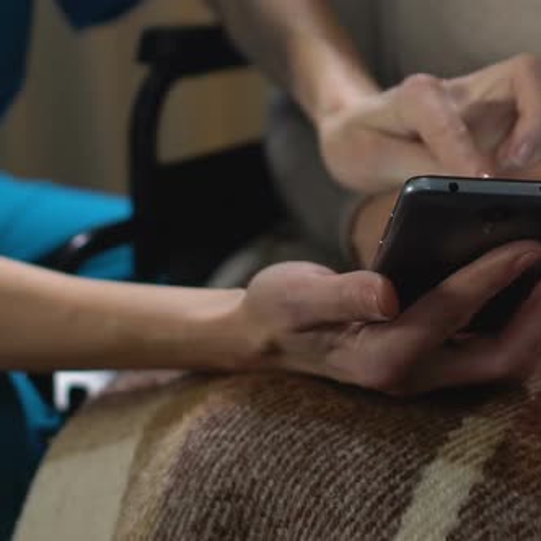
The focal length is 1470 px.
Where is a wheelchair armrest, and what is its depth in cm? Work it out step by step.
Position in the image: (188, 49)
Opposite edges: (139, 48), (246, 61)
Size in pixels = √((246 − 139)² + (61 − 48)²) = 108 px
True size ≈ 6.3 cm
Distance from the camera = focal length × true size ÷ size in pixels = 1470 × 6.3 ÷ 108 = 85.8 cm
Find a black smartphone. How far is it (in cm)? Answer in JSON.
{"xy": [473, 232], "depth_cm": 56.7}
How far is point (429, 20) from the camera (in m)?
0.61
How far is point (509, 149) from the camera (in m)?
0.65
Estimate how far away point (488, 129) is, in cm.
65.8
